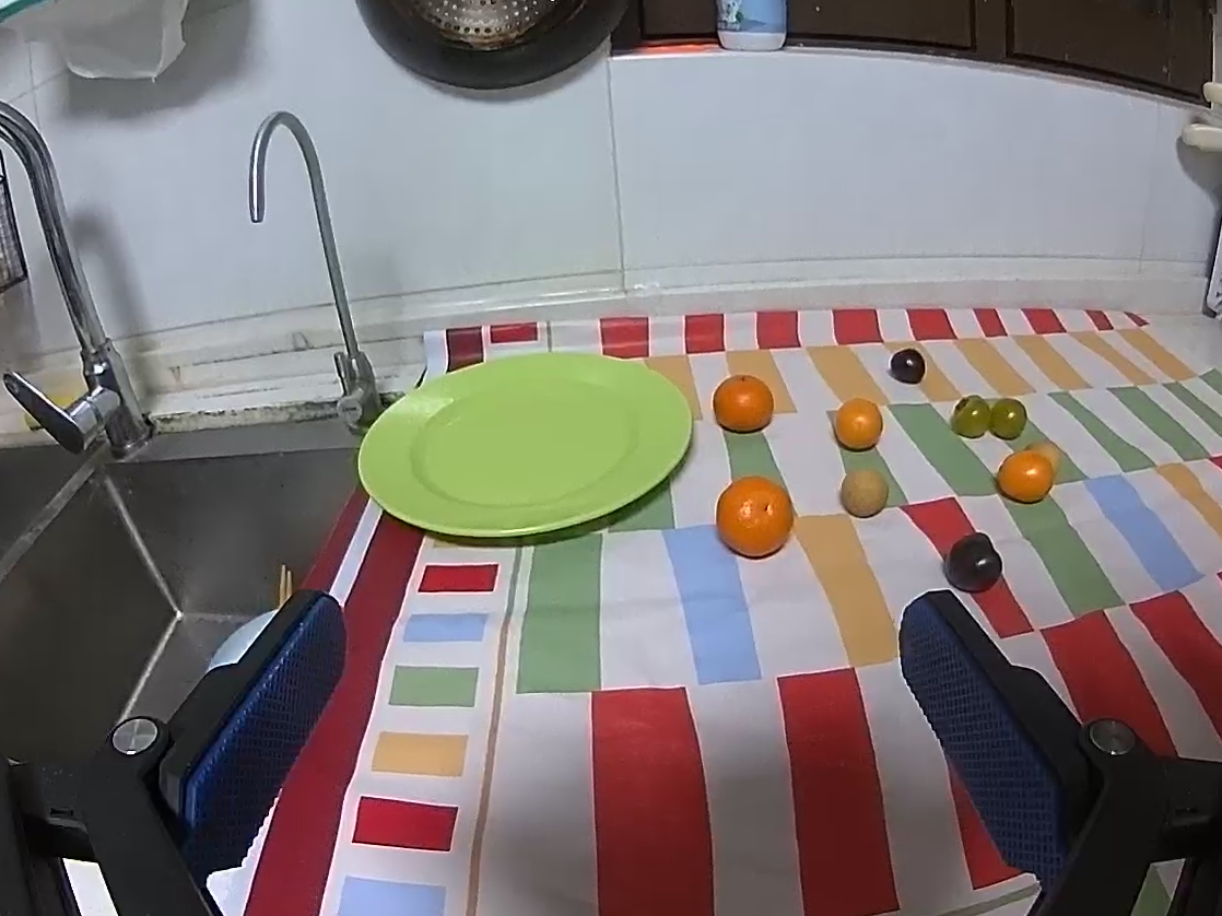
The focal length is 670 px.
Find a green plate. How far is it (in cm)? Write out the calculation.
Pixel: (536, 443)
Edge pixels: (361, 478), (690, 412)
Apparent size = √((690 − 361)² + (478 − 412)²) = 336 px
Actual size ≈ 21.7 cm
Depth = focal length × actual size / apparent size = 670 × 21.7 / 336 = 43.3 cm
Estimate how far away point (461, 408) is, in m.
0.488
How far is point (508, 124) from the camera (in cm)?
51.1
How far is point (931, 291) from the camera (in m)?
0.579
